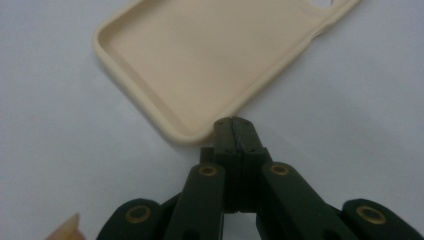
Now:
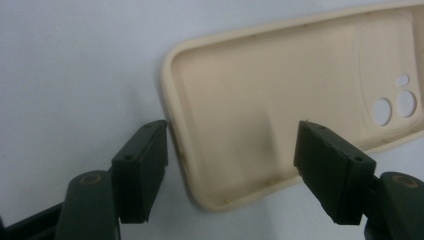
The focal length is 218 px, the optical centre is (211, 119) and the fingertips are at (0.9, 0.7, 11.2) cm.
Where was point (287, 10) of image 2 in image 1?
out of view
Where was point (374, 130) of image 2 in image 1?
[322, 14]
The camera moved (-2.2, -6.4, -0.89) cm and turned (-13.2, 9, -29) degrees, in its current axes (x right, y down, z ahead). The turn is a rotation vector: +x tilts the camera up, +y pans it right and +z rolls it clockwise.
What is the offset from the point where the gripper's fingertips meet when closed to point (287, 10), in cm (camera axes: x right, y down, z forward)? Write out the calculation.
In image 1: out of view, so can't triangulate
Depth by eye ≈ 11.8 cm
Right of the camera = (x − centre x) × depth / focal length = (287 − 211) × 11.8 / 218 = 4.1 cm
Down from the camera = (y − centre y) × depth / focal length = (10 − 119) × 11.8 / 218 = -5.9 cm
From the fingertips = (right, down, depth) − fingertips = (4.1, -5.9, 11.8) − (0.9, 0.7, 11.2) = (3.2, -6.6, 0.6) cm
Between the fingers? no
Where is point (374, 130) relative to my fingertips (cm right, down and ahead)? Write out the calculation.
In image 1: (322, 14)
Lens distortion: small
With the camera's turn undone = (322, 14) rotated by (13.2, -9, 29) degrees = (341, 23)
Shift in y = 23 − 130 = -107 px
Pixels from centre = 23 − 119 = -96 px
Depth = (focal length × move down − pixels from centre × move ahead) / shift = (218 × (-6.4) − (-96) × (-0.89)) / (-107) = (-1395.2 − 85.44) / (-107) = -1480.64 / (-107) = 13.8 cm
Right of the camera = (x − centre x) × depth / focal length = (374 − 211) × 13.8 / 218 = 10.3 cm
Down from the camera = (y − centre y) × depth / focal length = (130 − 119) × 13.8 / 218 = 0.7 cm
From the fingertips = (right, down, depth) − fingertips = (10.3, 0.7, 13.8) − (0.9, 0.7, 11.2) = (9.4, 0.0, 2.6) cm
Between the fingers? no
